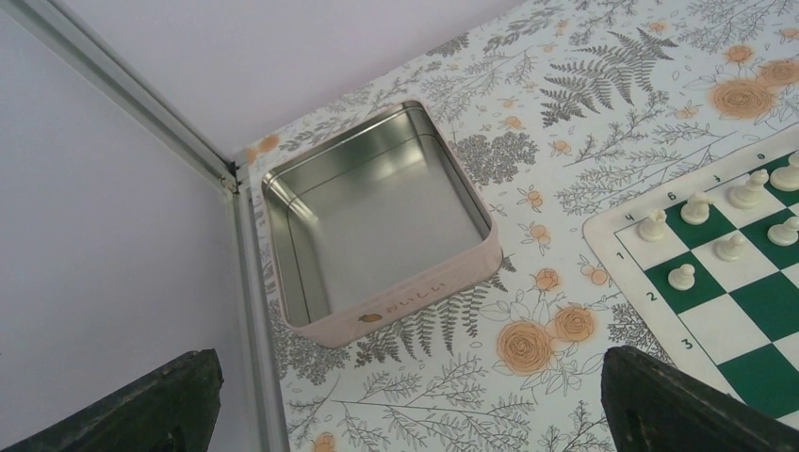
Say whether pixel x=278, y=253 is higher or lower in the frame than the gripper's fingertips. higher
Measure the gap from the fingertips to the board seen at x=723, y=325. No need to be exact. 28 cm
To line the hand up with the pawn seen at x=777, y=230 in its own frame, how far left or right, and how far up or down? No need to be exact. right by 26 cm; down by 5 cm
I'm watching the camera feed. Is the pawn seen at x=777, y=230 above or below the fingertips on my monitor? above
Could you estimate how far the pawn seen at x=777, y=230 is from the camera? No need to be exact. 29 cm
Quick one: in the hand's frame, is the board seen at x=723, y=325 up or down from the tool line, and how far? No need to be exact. down by 10 cm
